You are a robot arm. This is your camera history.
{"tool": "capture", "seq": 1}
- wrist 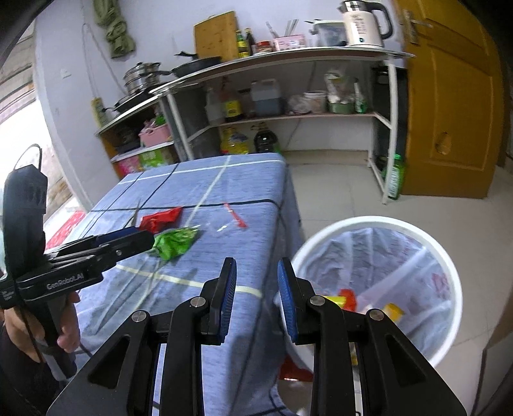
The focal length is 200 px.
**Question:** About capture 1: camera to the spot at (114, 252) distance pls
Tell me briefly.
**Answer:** It's roughly 129 mm from the lens.

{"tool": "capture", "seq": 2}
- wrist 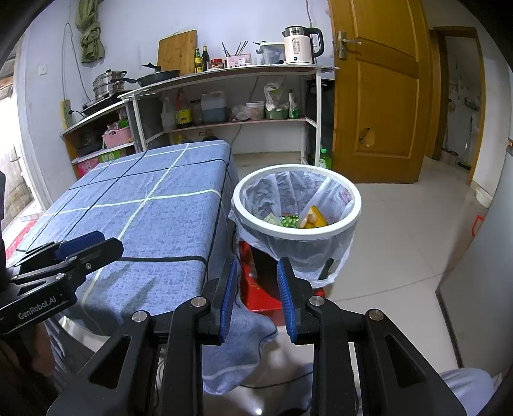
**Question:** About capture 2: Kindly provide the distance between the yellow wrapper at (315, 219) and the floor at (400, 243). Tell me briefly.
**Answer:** It's about 644 mm.

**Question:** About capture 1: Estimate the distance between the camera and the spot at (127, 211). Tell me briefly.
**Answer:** Somewhere near 406 mm.

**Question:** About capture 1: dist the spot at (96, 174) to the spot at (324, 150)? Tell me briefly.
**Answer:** Approximately 1607 mm.

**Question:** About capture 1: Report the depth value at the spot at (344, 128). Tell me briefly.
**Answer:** Somewhere near 1067 mm.

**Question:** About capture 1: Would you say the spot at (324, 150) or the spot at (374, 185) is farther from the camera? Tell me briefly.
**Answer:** I'd go with the spot at (324, 150).

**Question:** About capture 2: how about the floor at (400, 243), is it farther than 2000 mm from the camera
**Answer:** No

